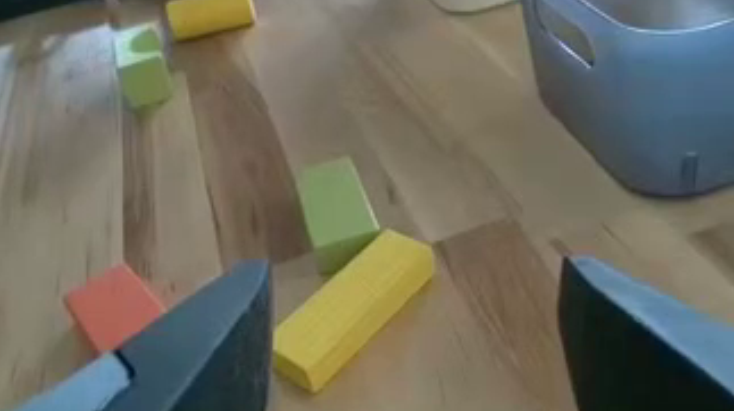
Looking down the gripper's axis, how far ahead of the tips is the red block @ (117, 305)? [cm] Leave out the unit.
=> 16.2
Give the lateral move that would center the gripper on the yellow block @ (369, 291). [cm]
=> left by 0.5
Give the horizontal offset in the image from the fingertips to the red block @ (117, 305). [cm]
=> left by 10.7
How much further along its pointing direction must the tool tip go to reach the level of the yellow block @ (369, 291)? [cm] Leave out the unit.
=> 15.0
wrist camera: gripper needs up or down to point at the yellow block @ (369, 291)?
=> down
